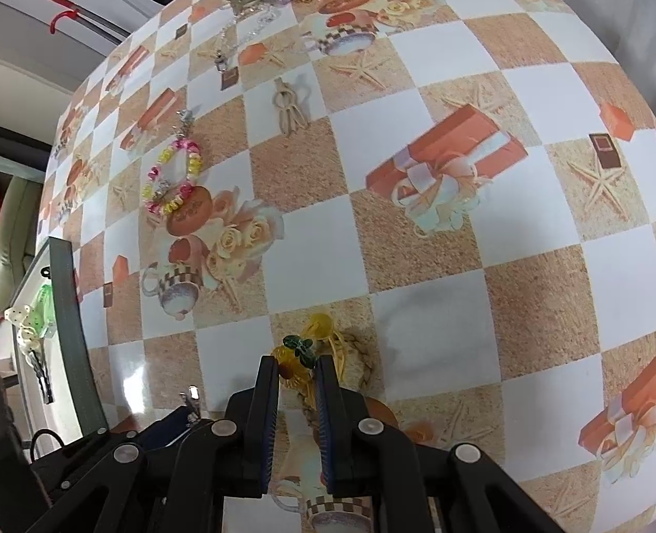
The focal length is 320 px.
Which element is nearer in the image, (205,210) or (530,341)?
(530,341)

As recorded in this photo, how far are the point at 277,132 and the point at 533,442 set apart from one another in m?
0.264

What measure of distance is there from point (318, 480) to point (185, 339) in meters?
0.142

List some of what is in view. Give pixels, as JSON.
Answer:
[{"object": "beige hair tie", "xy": [290, 104]}]

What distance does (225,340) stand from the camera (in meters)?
0.210

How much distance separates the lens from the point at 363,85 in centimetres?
20.4

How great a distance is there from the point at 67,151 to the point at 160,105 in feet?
0.860

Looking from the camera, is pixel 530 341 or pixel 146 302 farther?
pixel 146 302

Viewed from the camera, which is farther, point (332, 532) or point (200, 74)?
point (200, 74)

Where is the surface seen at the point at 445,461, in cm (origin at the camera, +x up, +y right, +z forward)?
(-4.4, 2.8, 6.1)

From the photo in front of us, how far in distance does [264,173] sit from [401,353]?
151 millimetres

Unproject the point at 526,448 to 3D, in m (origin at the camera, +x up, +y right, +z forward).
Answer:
(-0.097, 0.115, 0.132)

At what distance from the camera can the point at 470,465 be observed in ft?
0.181

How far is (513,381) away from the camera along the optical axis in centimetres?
14.5

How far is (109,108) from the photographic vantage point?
34.0 cm

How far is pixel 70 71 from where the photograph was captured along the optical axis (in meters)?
0.629

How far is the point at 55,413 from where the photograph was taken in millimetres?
286

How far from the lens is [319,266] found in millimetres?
194
